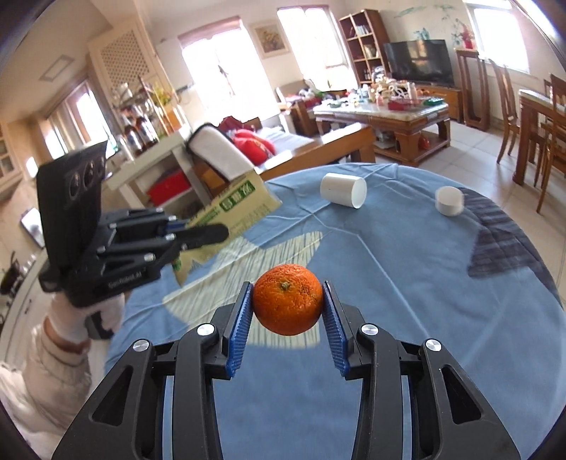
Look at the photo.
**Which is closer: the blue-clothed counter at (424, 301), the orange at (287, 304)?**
Comparing the blue-clothed counter at (424, 301) with the orange at (287, 304), the nearer to the camera is the orange.

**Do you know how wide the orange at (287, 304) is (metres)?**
The orange at (287, 304) is approximately 0.038 metres in width.

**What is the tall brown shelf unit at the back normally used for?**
Storing or displaying things

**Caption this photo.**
Gripper holding an orange fruit above a blue-covered table

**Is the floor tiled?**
Yes, it is

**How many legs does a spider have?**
A spider has eight legs.

